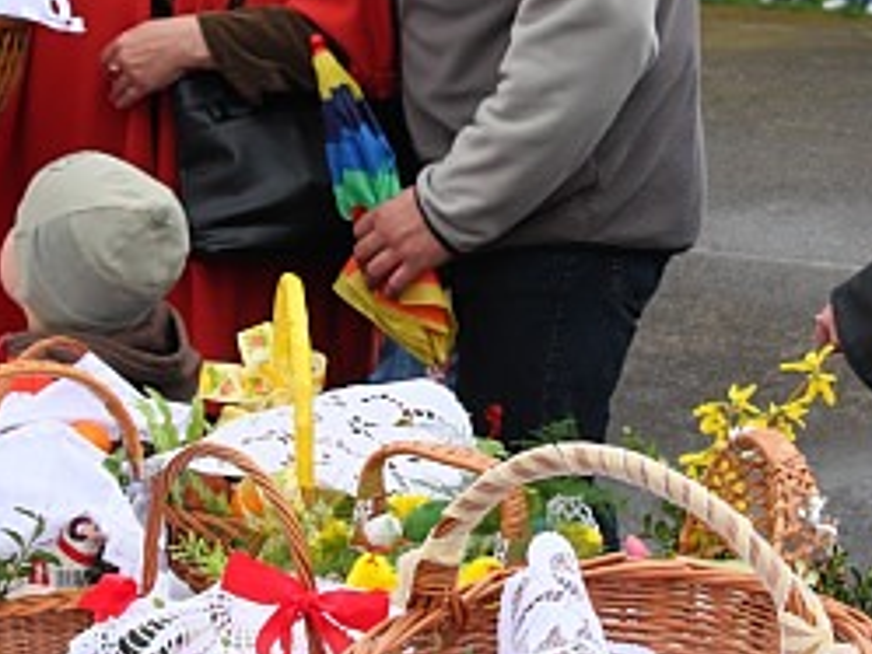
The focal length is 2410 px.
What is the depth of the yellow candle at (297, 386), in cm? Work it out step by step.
Edges: (287, 273), (301, 498)
Physical size ≈ 24.3 cm
Size in the image = √((301 − 287)² + (498 − 273)²) = 225 px
Distance from the camera = focal length × physical size / size in the image = 2410 × 24.3 / 225 = 260.3 cm
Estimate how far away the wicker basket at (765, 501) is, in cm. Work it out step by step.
Edges: (681, 531), (830, 531)
Physical size ≈ 13.8 cm
Size in the image = 830 − 681 = 149 px
Distance from the camera = focal length × physical size / size in the image = 2410 × 13.8 / 149 = 223.2 cm
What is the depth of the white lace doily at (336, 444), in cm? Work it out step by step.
Edges: (211, 434), (477, 439)
Physical size ≈ 28.4 cm
Size in the image = √((477 − 211)² + (439 − 434)²) = 266 px
Distance from the camera = focal length × physical size / size in the image = 2410 × 28.4 / 266 = 257.3 cm
